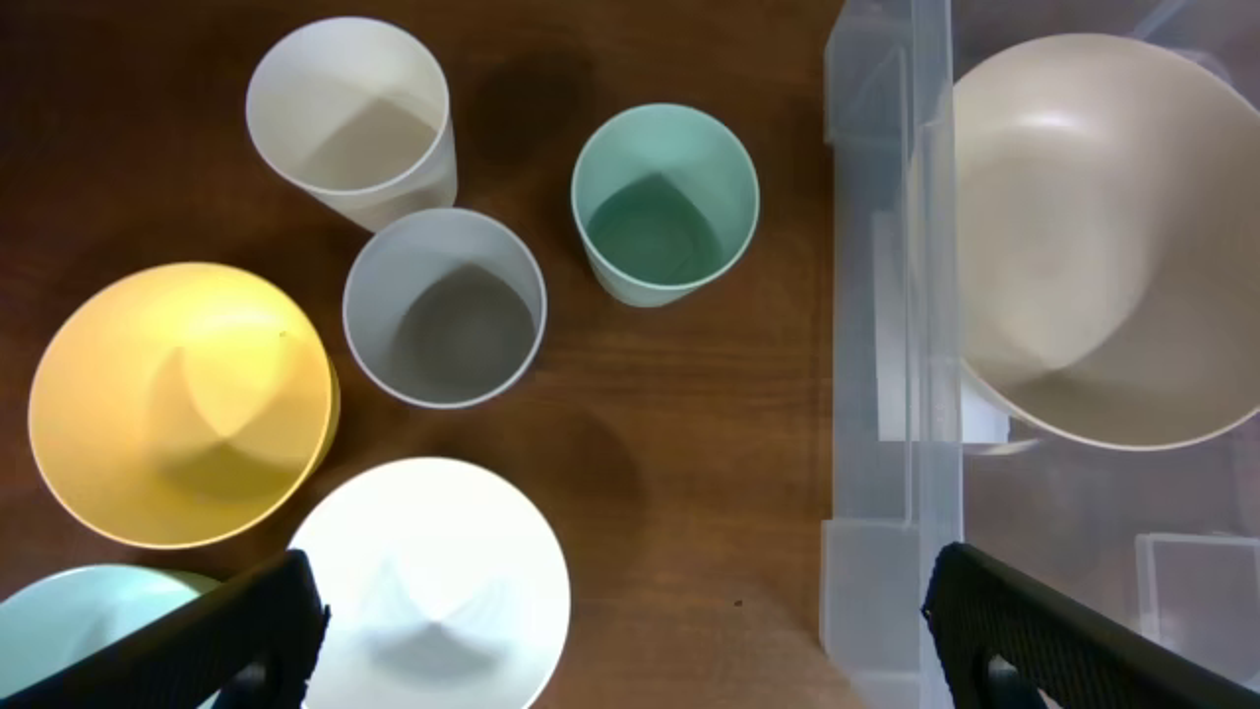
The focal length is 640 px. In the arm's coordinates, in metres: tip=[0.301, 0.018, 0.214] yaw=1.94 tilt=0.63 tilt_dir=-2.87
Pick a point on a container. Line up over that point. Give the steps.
Container: pixel (1123, 524)
Spot straight below the gripper: (596, 502)
Gap right in the image ≈ 0.281 m
Gap up in the image ≈ -0.012 m
Image right, in the arm's axes = (cos(yaw), sin(yaw)) = (cos(1.94), sin(1.94)) = (-0.361, 0.933)
Image up, in the arm's axes = (-sin(yaw), cos(yaw)) = (-0.933, -0.361)
Move = gap right × image right + gap up × image up = 0.281 × (-0.361, 0.933) + (-0.012) × (-0.933, -0.361) = (-0.090, 0.267) m
New position = tip + move = (0.301, 0.018) + (-0.090, 0.267) = (0.211, 0.285) m
Distance to move = √((-0.090)² + 0.267²) = 0.282 m
Lined up before moving (within 0.02 m)? 0.282 ≥ 0.02, so no
